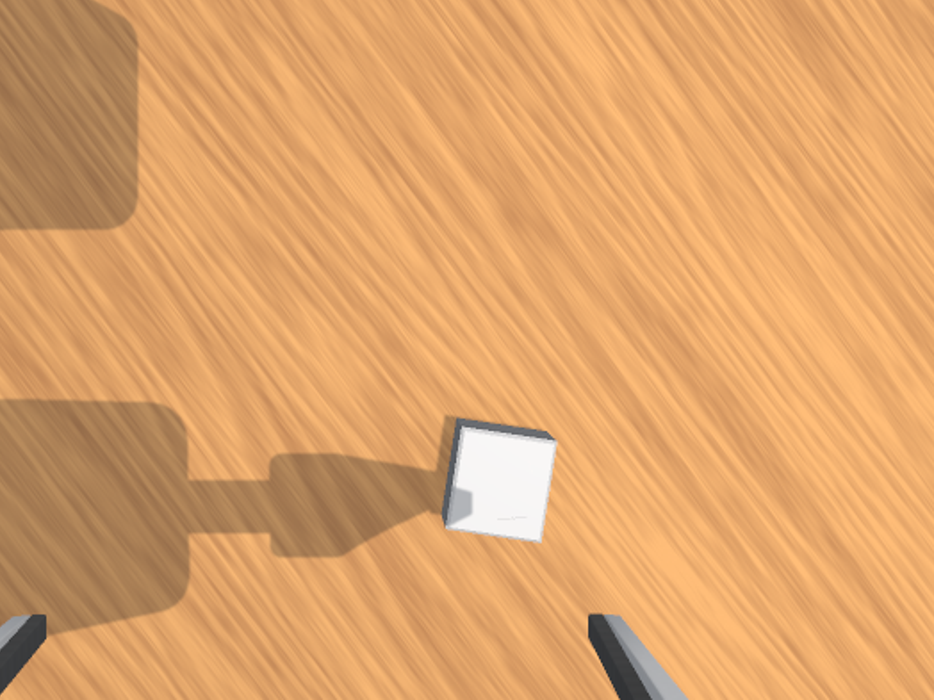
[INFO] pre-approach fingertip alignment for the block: 1.5 inches to the right, 0.1 inches up
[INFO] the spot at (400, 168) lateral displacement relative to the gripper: 0.6 inches to the right
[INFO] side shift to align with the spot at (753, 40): 4.2 inches to the right
